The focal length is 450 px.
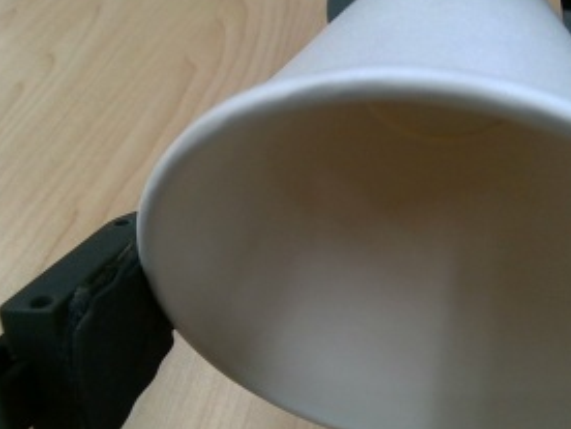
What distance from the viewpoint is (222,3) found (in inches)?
14.25

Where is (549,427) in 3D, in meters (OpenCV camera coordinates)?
(0.040, 0.032, 0.063)

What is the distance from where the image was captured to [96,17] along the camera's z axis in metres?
0.362

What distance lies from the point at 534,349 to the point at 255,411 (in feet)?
0.425

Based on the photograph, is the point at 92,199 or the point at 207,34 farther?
the point at 207,34

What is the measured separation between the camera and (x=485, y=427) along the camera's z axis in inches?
2.71

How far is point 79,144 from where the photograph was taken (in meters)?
0.278

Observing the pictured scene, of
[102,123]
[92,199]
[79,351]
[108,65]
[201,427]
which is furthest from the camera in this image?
[108,65]

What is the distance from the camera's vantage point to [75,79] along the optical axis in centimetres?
31.6

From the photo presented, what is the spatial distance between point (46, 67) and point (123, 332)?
0.317m

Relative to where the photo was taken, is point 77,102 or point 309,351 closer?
point 309,351

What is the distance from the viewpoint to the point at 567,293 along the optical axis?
0.224 feet

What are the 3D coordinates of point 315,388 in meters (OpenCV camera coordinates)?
(0.005, 0.030, 0.078)

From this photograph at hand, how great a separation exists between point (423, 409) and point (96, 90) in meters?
0.297

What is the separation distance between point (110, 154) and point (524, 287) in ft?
0.804

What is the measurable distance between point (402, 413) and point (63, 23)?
1.256 feet

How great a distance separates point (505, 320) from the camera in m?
0.076

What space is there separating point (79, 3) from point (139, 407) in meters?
0.326

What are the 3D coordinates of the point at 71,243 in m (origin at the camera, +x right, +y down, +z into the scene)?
(-0.104, 0.014, 0.235)

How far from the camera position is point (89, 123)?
11.35 inches

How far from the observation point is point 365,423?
2.98 inches

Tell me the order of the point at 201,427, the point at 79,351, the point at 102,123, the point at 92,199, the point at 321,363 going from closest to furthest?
the point at 79,351, the point at 321,363, the point at 201,427, the point at 92,199, the point at 102,123

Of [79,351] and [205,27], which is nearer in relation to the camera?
[79,351]
